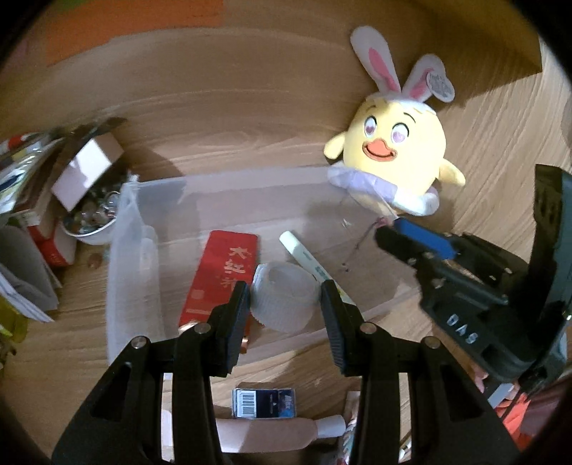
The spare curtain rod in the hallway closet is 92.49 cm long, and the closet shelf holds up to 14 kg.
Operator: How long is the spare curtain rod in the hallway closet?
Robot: The spare curtain rod is 92.49 cm long.
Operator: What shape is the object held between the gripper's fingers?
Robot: It looks round.
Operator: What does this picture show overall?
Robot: A black gripper holds a round whitish object over a clear plastic bin on a wooden surface, with a plush toy and assorted clutter around it.
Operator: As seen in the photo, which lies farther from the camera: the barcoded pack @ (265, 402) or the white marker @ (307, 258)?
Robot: The white marker is further.
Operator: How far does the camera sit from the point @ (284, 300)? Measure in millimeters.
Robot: I'd say 100 mm.
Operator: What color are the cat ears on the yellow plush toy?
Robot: They're bunny ears, white and pink.
